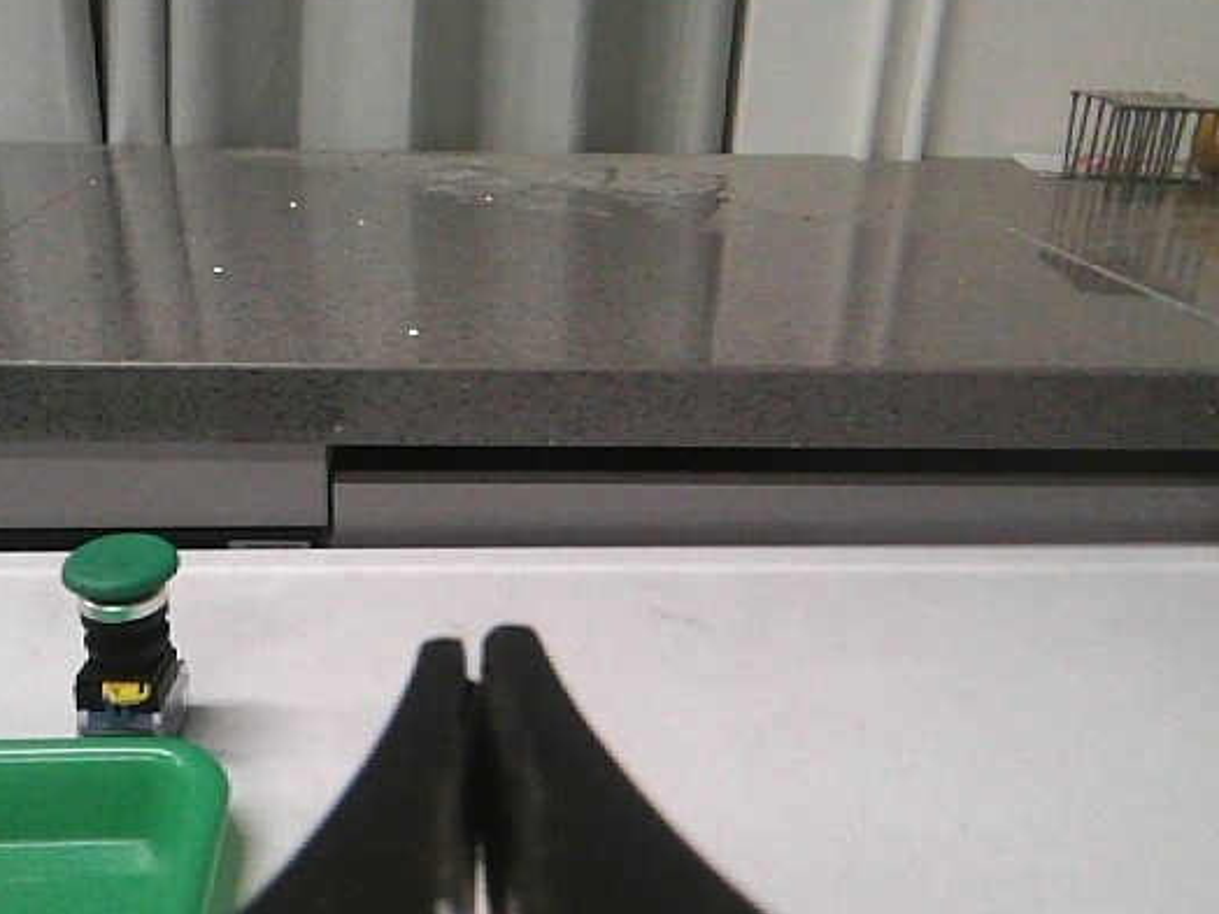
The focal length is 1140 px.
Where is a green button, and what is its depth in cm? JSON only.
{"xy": [119, 566], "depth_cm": 39.2}
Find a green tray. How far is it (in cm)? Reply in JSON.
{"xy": [59, 861], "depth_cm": 36.9}
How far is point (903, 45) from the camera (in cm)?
106.9
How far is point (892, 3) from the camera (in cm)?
104.8
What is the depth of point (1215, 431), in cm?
54.8
